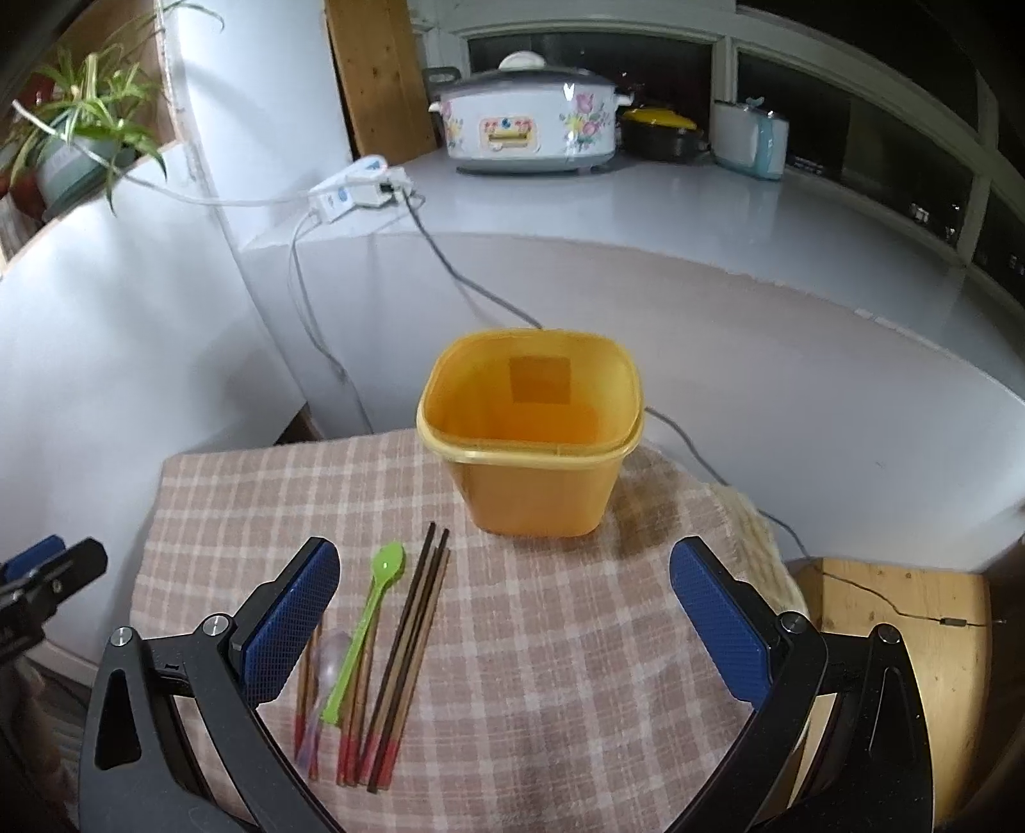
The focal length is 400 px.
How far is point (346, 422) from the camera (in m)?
0.667
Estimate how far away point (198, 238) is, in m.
0.363
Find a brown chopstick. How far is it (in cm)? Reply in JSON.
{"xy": [435, 559], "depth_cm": 31.8}
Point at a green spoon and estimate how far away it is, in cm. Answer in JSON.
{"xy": [389, 559], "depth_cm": 31.2}
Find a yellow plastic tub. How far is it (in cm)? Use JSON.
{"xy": [535, 418], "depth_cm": 34.6}
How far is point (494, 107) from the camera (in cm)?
37.3
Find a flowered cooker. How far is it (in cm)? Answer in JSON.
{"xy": [517, 116], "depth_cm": 37.7}
